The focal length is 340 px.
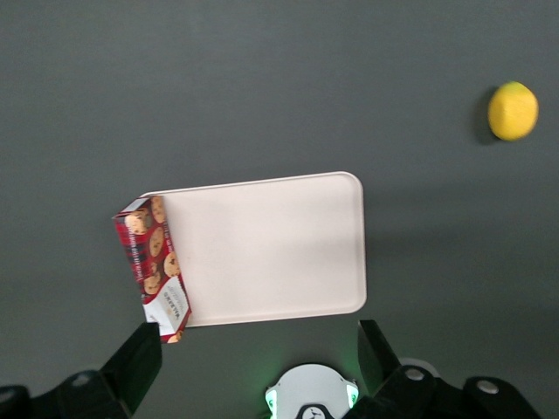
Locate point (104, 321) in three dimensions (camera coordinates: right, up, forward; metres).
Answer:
(-0.329, -0.199, 0.623)

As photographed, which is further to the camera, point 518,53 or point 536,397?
point 536,397

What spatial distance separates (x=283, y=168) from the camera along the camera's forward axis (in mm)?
537

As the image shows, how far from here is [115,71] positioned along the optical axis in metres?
0.487

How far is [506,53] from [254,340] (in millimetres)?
617

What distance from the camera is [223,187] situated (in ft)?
1.783

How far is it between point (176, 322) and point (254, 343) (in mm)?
168

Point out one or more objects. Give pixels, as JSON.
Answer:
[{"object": "red cookie box", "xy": [154, 268]}]

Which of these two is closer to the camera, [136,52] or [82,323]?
[136,52]

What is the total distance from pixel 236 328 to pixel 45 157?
0.428 meters

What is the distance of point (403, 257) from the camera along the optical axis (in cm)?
58.0

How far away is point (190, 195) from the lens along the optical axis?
0.548 metres

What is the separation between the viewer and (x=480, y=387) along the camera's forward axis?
9.4 centimetres

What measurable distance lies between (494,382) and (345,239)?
476 millimetres

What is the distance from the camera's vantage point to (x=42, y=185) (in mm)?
540

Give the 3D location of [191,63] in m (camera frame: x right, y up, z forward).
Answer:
(-0.129, 0.217, 0.484)

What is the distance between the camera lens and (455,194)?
1.774 ft

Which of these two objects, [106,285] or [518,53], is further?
[106,285]
